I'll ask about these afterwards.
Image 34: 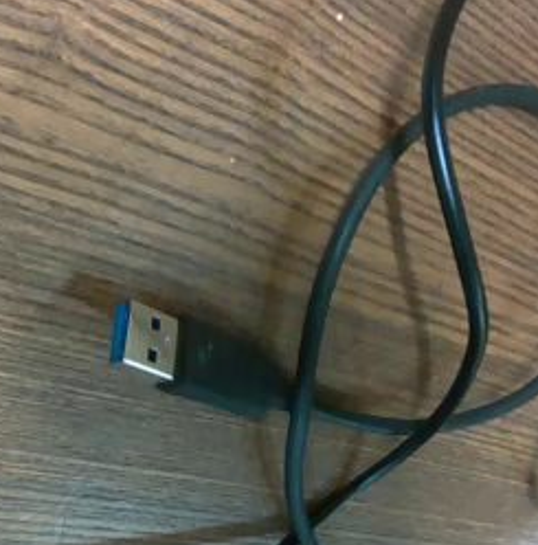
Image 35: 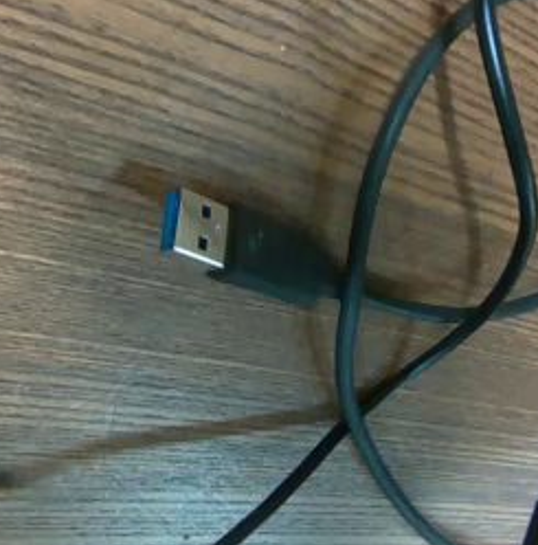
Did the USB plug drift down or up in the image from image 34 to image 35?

up

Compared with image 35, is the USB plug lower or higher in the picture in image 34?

lower

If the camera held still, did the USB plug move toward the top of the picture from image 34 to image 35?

yes

